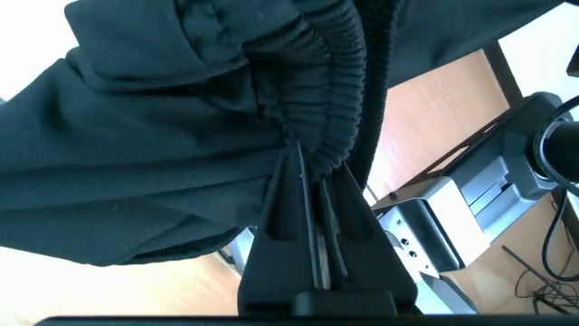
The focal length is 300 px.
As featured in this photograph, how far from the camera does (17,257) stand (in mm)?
1172

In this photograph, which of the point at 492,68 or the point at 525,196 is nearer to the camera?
the point at 525,196

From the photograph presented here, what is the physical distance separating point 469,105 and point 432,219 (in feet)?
4.594

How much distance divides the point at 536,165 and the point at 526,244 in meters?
1.785

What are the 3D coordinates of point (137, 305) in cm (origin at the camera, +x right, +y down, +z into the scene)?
(-65.2, 63.4, 130.7)

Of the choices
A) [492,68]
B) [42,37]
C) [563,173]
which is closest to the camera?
[563,173]

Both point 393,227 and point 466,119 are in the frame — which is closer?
point 393,227

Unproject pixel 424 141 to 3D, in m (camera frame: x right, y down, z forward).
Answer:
(0.720, -0.112, 1.503)

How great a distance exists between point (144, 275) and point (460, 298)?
4.115ft

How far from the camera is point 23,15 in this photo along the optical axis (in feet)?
3.451

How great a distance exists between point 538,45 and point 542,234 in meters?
1.148

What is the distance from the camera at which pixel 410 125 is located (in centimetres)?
147.2

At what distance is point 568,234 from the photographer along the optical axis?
1.835 m

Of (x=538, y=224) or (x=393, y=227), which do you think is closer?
(x=393, y=227)

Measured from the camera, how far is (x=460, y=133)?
5.062ft

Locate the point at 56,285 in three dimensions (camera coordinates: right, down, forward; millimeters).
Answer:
(-948, 510, 1223)

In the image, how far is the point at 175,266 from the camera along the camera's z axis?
4.311 feet

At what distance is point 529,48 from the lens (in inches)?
52.08

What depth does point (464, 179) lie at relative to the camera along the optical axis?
1.418 feet

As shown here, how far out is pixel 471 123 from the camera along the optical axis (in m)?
1.557

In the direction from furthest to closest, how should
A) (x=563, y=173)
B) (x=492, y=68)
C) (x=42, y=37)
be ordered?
(x=492, y=68)
(x=42, y=37)
(x=563, y=173)

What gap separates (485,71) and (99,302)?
2178mm

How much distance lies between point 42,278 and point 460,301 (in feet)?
4.907
